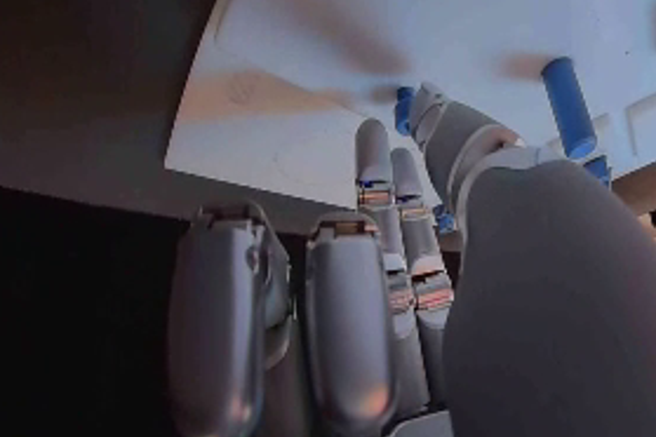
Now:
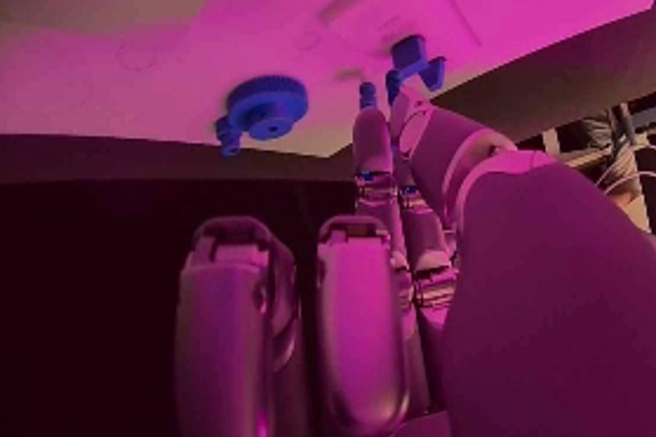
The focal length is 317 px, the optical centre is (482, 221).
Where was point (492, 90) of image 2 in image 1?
[628, 184]
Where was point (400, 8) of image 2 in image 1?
[600, 139]
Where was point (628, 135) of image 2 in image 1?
out of view
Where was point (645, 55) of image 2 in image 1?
out of view
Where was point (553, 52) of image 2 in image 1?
out of view
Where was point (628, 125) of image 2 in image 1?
out of view
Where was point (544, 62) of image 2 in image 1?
out of view
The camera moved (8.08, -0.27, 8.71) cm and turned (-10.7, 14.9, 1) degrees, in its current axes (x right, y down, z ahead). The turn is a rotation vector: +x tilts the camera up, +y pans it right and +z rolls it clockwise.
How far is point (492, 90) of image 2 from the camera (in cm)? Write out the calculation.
In image 1: (628, 184)
Lens distortion: too large to triangulate
Depth ≈ 36.0 cm
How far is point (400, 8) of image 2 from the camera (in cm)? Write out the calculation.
In image 1: (600, 139)
Lens distortion: too large to triangulate
Depth ≈ 17.0 cm
